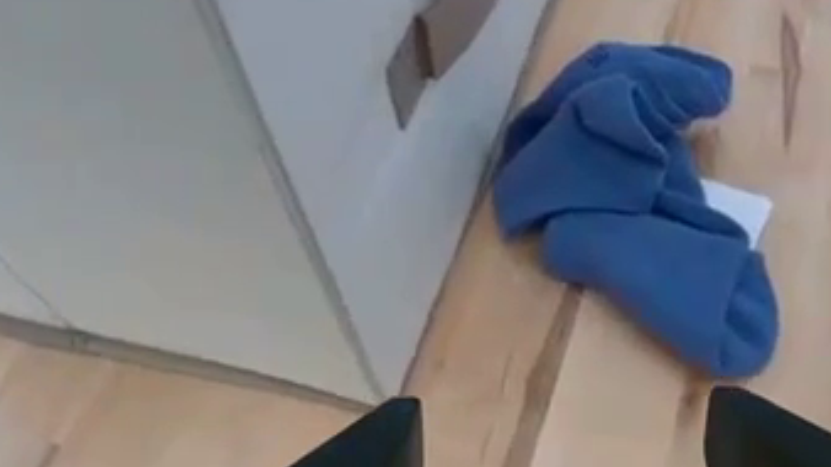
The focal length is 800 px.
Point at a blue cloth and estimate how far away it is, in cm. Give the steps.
Pixel: (596, 180)
Endpoints: (594, 48), (651, 333)
Span in pixels = √((651 - 594)² + (333 - 48)²) = 291 px
Physical span ≈ 12.6 cm
Depth = focal length · physical span / span in pixels = 800 · 12.6 / 291 = 34.6 cm
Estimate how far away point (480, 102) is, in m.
0.355
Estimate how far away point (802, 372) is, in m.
0.316
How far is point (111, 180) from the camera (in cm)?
21.7
